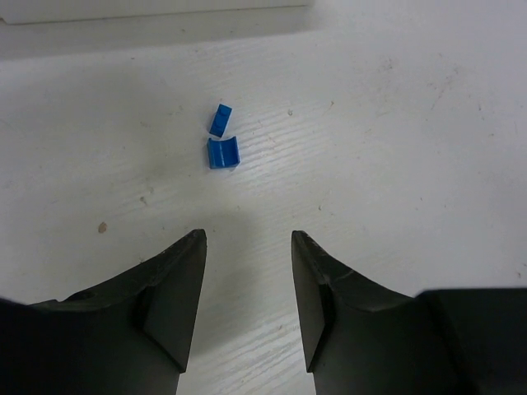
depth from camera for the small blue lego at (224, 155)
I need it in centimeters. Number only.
18.4
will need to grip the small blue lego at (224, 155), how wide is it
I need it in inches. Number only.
0.7
